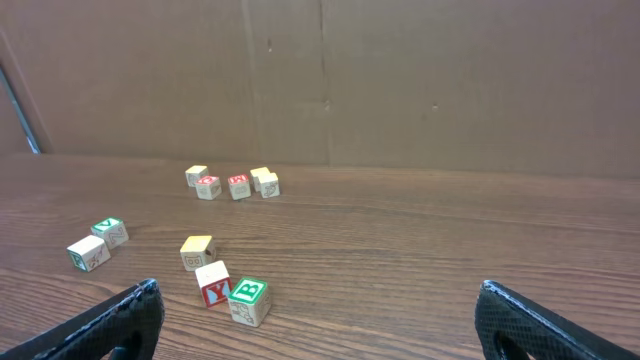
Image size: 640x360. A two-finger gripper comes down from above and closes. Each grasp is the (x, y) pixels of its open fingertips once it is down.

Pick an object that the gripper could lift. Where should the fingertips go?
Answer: [[60, 263], [120, 258]]

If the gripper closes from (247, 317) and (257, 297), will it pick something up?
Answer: No

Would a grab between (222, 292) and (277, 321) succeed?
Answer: No

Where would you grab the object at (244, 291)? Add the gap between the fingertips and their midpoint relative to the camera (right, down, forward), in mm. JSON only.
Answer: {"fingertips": [[225, 337], [266, 280]], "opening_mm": 77, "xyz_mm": [-70, 129, 327]}

